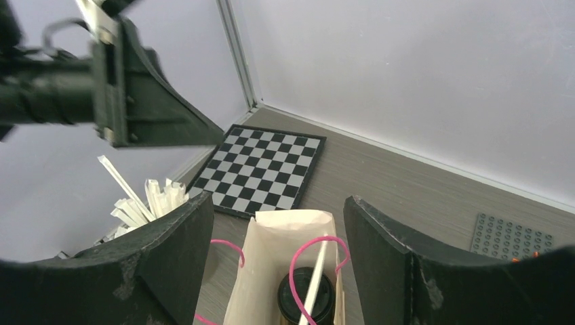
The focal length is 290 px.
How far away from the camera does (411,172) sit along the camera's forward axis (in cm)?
74.0

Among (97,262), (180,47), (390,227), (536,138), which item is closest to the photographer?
(97,262)

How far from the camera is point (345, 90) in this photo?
0.796 metres

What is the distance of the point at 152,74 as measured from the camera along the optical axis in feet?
0.769

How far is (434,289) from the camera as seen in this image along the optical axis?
0.062m

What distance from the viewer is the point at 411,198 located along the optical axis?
2.265ft

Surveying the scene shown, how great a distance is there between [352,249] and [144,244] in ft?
0.289

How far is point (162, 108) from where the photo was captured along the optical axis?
0.803 ft

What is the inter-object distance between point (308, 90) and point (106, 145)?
1.864 ft

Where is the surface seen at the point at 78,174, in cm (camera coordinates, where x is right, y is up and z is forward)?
(-50.2, -2.0, 70.9)

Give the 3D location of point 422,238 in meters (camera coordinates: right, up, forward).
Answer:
(0.043, -0.022, 0.090)

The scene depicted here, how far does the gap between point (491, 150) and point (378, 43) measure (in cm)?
35.0

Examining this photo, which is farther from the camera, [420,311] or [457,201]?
[457,201]

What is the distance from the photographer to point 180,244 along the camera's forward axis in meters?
0.102

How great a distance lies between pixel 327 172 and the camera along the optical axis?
0.785 m

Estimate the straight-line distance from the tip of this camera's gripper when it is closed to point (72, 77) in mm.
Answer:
212

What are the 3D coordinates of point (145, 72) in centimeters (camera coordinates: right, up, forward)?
(-11.1, 7.5, 23.4)

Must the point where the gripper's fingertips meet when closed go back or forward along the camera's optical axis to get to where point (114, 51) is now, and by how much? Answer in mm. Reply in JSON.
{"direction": "forward", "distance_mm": 79}

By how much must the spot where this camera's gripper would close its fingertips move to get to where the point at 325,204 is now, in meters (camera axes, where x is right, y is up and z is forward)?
(0.103, -0.075, 0.567)

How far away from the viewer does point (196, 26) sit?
2.641 feet

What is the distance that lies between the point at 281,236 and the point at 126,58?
0.963 ft

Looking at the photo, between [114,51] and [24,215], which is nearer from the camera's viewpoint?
[114,51]

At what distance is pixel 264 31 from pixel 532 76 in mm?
631

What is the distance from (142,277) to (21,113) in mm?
254

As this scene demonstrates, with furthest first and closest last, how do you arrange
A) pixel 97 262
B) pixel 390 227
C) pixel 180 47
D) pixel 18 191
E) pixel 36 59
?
pixel 180 47
pixel 18 191
pixel 36 59
pixel 390 227
pixel 97 262

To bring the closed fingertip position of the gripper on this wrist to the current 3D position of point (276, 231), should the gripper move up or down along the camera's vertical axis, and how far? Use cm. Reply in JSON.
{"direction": "down", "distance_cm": 7.5}

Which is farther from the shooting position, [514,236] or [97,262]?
[514,236]
